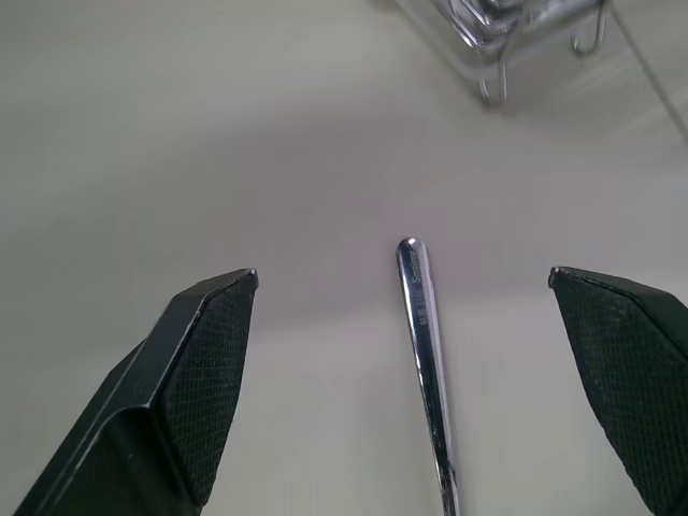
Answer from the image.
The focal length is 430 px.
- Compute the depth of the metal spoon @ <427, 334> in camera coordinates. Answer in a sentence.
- The distance between the lens and the metal spoon @ <427, 334> is 15.6cm.
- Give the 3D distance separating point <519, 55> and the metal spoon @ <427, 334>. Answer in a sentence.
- Measured in 3D, the distance from point <519, 55> to the metal spoon @ <427, 334> is 12.2cm.
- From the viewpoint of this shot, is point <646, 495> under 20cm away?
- Yes.
